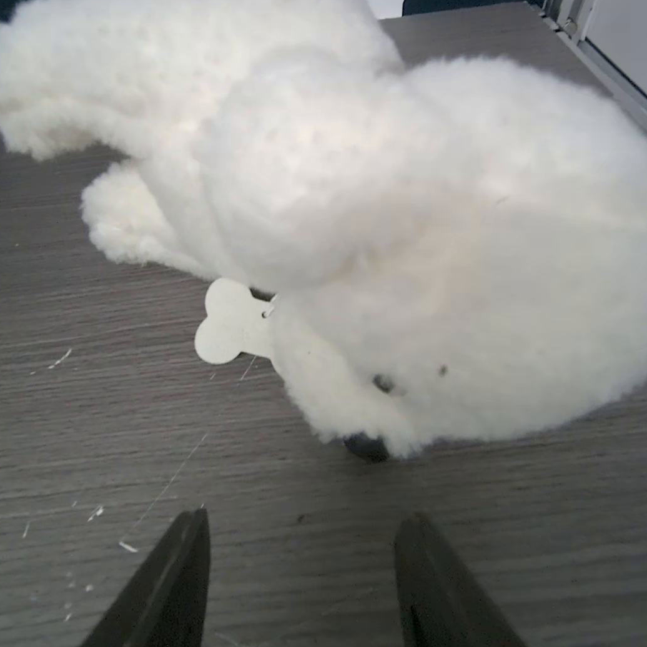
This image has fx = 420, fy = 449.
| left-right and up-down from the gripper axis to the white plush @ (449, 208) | right: 2.7 cm, up: 6.5 cm |
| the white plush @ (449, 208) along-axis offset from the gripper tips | 1.8 cm |
